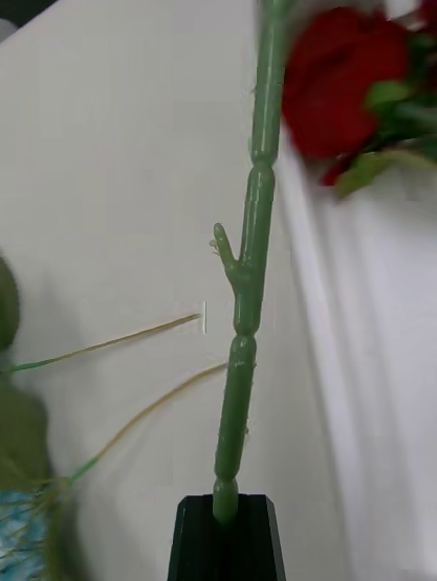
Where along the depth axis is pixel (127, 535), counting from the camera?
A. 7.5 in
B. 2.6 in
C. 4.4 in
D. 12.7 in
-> D. 12.7 in
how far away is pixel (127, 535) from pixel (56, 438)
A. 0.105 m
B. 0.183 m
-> A. 0.105 m
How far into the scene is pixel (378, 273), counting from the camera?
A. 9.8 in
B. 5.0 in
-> A. 9.8 in
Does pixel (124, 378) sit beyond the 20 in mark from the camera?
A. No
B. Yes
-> A. No
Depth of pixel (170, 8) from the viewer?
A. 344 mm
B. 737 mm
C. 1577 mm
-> A. 344 mm
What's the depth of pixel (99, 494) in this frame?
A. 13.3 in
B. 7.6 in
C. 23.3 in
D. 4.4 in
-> A. 13.3 in
